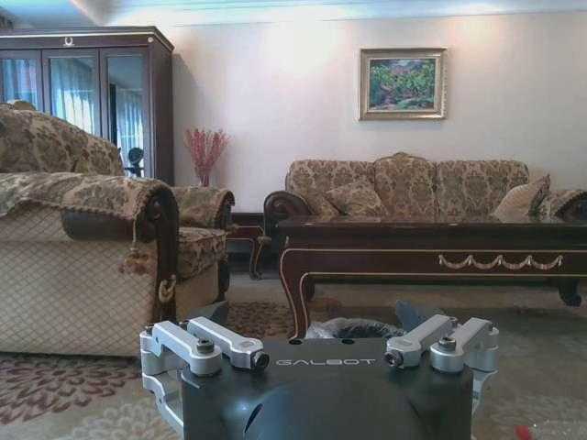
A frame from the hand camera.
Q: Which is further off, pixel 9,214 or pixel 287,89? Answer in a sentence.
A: Of pixel 9,214 and pixel 287,89, the more distant from the viewpoint is pixel 287,89.
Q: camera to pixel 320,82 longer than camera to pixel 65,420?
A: Yes
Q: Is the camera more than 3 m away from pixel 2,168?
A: No
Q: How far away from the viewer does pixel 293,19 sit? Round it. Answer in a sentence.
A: Along the camera's viewing axis, pixel 293,19 is 3.5 m out.
